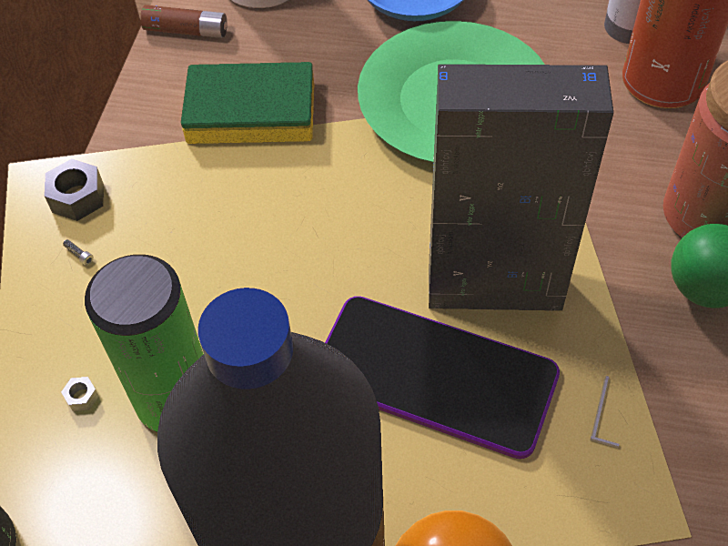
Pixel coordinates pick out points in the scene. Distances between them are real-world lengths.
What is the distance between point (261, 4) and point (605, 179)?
332mm

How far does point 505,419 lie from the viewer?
2.094 feet

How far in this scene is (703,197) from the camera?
2.216ft

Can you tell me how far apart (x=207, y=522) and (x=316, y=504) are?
4.2cm

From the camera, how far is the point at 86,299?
0.551 meters

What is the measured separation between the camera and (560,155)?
55.6 cm

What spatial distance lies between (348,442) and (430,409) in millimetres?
277

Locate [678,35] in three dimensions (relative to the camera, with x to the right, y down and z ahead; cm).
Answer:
(22.9, -17.2, 72.9)

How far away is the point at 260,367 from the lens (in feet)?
1.063

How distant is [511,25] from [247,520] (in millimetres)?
597

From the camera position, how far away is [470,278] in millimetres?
662

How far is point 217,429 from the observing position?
35.1 cm

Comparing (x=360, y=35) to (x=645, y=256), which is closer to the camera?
(x=645, y=256)

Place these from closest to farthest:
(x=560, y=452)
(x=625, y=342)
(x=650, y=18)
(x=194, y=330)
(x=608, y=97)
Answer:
(x=608, y=97), (x=194, y=330), (x=560, y=452), (x=625, y=342), (x=650, y=18)

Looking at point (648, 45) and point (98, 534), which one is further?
point (648, 45)

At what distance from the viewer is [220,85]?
788 millimetres

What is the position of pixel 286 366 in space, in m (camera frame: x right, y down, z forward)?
(-0.026, 0.031, 0.337)
